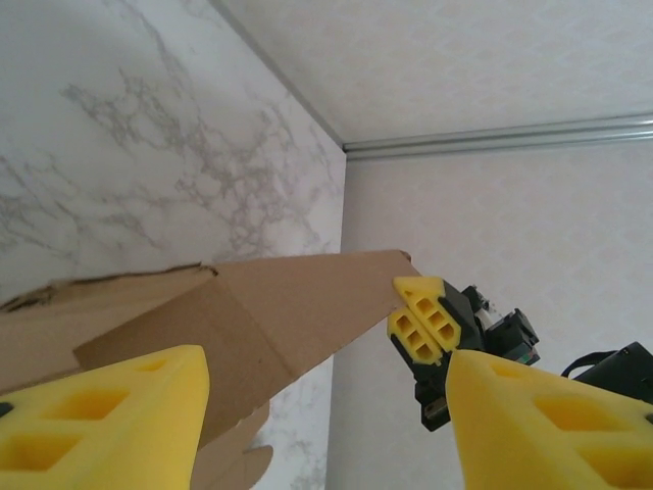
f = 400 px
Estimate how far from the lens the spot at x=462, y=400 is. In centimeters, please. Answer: 8.6 cm or so.
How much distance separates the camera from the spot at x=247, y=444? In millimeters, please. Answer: Maybe 473 mm.
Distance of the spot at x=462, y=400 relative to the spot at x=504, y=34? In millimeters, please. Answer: That's roughly 510 mm.
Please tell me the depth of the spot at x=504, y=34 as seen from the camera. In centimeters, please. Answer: The spot at x=504, y=34 sits about 47.0 cm away.
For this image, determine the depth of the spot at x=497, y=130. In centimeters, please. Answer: The camera is 72.2 cm from the spot at x=497, y=130.
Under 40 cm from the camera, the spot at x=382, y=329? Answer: no
